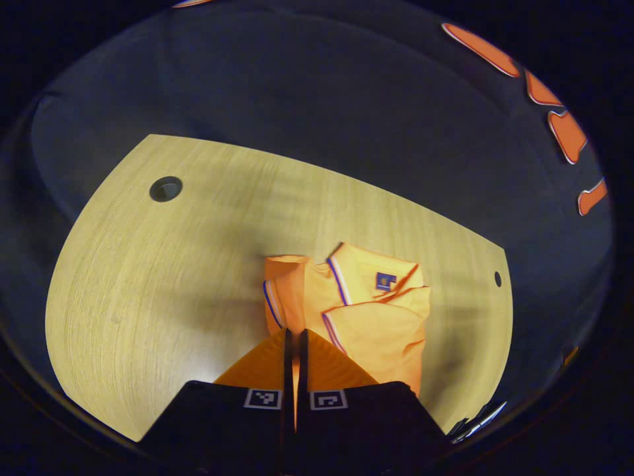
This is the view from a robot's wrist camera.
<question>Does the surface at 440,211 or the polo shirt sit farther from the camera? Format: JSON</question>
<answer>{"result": "surface at 440,211"}</answer>
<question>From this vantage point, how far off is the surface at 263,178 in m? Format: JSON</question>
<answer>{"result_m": 0.352}</answer>
